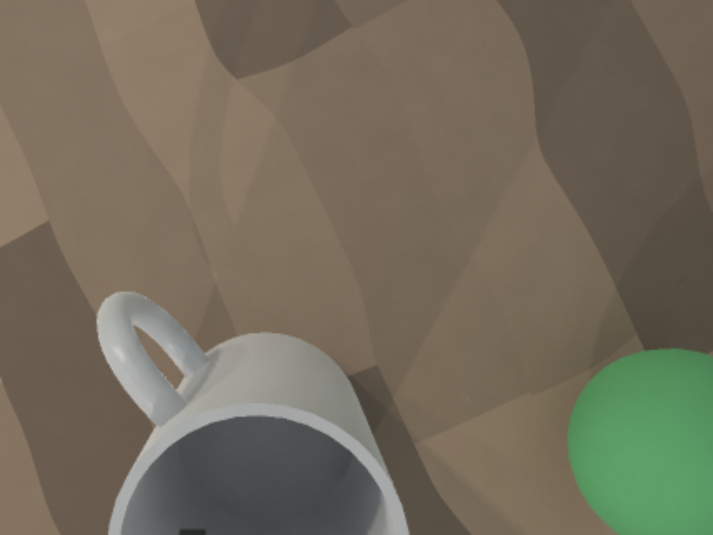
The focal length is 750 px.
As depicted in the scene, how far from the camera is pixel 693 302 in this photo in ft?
0.98

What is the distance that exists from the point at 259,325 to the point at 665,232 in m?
0.15

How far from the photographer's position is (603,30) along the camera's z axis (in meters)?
0.29

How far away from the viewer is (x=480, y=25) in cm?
28.1

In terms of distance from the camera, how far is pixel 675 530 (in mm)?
239

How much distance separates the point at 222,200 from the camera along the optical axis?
0.907 ft

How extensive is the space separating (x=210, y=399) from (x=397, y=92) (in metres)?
0.14

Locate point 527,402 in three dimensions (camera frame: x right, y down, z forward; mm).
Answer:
(62, 50, 294)

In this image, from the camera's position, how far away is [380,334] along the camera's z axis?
0.940ft

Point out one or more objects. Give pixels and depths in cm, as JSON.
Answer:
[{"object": "mug", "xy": [252, 477], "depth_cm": 28.1}, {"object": "ball", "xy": [685, 455], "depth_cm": 23.4}]

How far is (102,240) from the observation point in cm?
27.3

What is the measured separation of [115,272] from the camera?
274mm

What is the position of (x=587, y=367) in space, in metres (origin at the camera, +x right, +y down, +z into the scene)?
(0.084, 0.037, 0.295)
